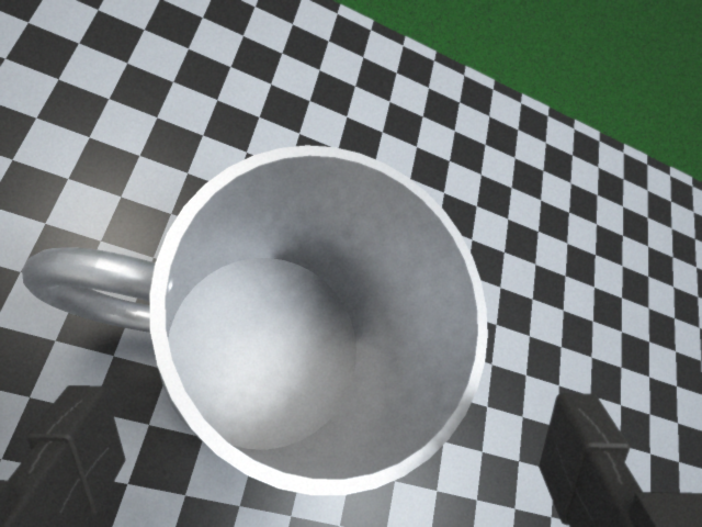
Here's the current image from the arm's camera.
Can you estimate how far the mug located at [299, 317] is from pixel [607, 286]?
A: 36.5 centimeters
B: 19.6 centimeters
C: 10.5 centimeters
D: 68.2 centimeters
B
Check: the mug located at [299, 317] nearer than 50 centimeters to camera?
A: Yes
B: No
A
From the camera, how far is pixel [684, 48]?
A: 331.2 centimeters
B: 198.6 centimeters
B
